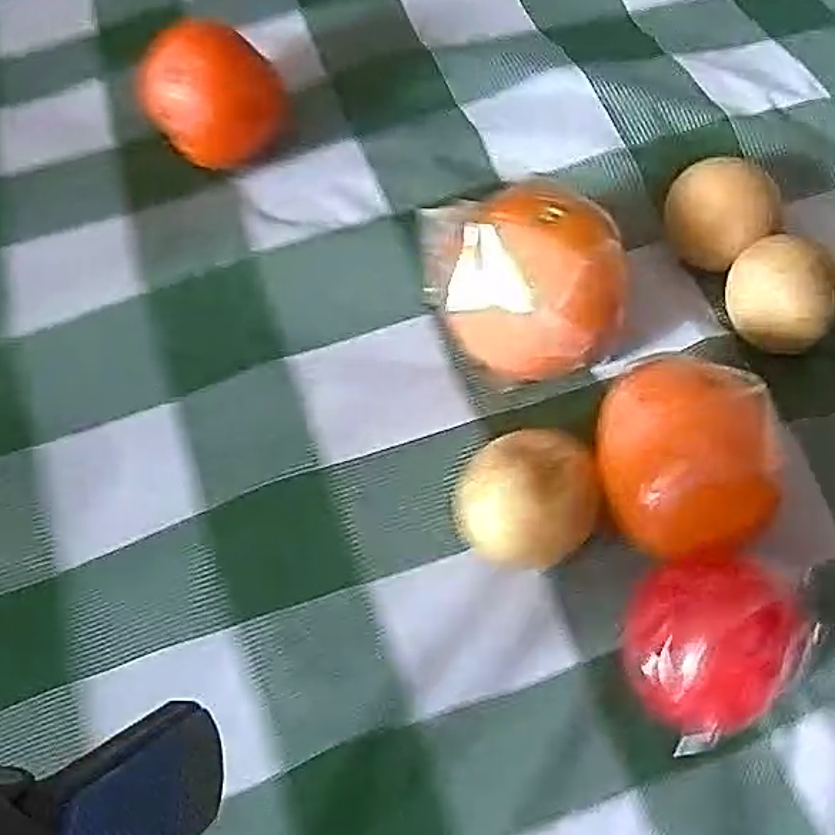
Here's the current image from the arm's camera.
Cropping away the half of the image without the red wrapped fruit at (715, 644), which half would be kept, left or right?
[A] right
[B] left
A
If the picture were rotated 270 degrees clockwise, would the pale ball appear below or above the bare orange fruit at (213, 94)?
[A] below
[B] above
B
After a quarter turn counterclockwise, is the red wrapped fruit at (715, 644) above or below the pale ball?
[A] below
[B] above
B
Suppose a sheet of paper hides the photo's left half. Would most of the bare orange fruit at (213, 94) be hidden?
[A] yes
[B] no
A
